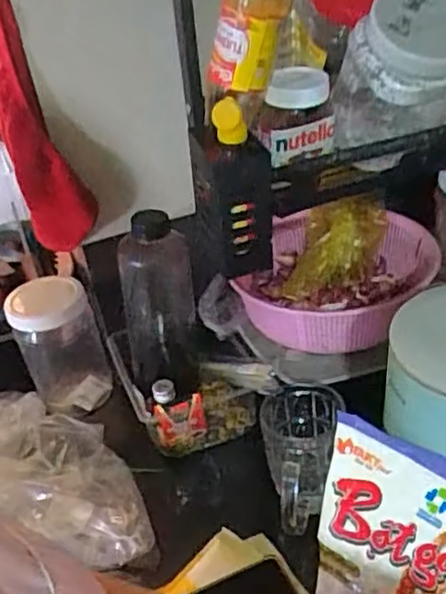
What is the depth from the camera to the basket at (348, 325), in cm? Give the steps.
Edge pixels: (229, 280), (433, 279)
Physical size parallel to the image plane ≈ 21.9 cm
Size in the image = √((433 − 229)² + (280 − 279)²) = 204 px
Focal length ≈ 670 px
Depth = focal length × physical size / size in the image = 670 × 21.9 / 204 = 71.9 cm
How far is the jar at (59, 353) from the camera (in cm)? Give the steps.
Edge pixels: (39, 277), (82, 413)
Physical size parallel to the image plane ≈ 17.1 cm
Size in the image = √((82 − 39)² + (413 − 277)²) = 143 px
Depth = focal length × physical size / size in the image = 670 × 17.1 / 143 = 80.1 cm
